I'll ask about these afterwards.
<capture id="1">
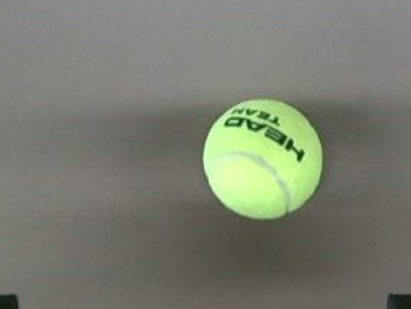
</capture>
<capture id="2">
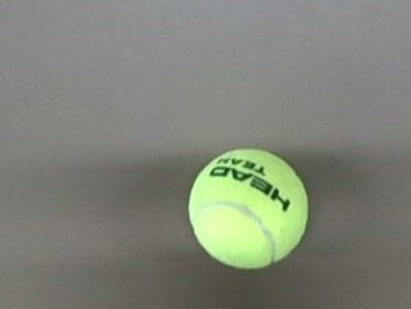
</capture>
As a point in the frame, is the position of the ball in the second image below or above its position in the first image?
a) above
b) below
b) below
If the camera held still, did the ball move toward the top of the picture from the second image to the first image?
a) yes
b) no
a) yes
